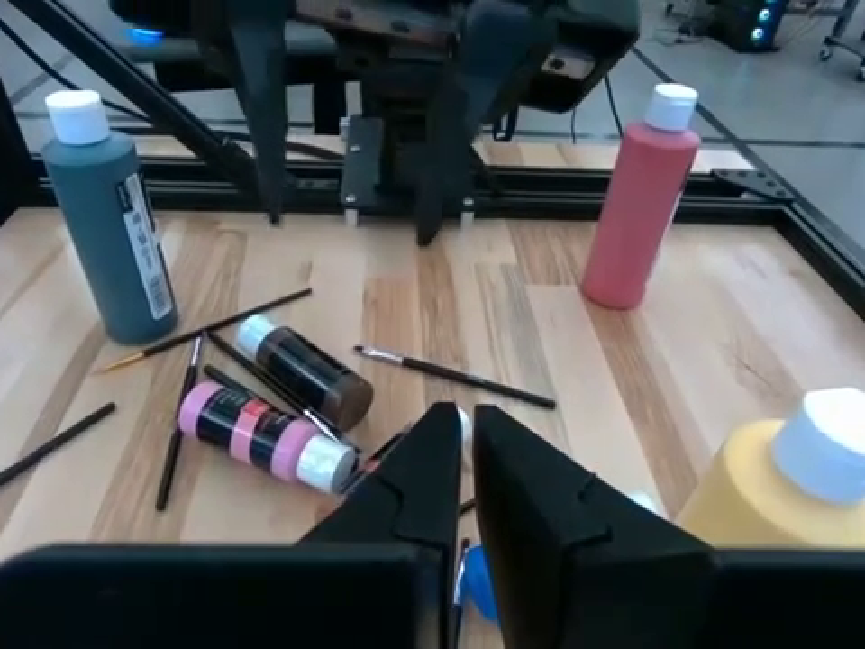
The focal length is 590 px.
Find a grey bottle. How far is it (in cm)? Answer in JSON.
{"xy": [89, 154], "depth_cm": 32.3}
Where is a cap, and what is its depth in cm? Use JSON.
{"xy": [840, 442], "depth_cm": 15.9}
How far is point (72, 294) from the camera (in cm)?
44.2
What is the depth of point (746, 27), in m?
4.051
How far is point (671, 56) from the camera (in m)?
4.005
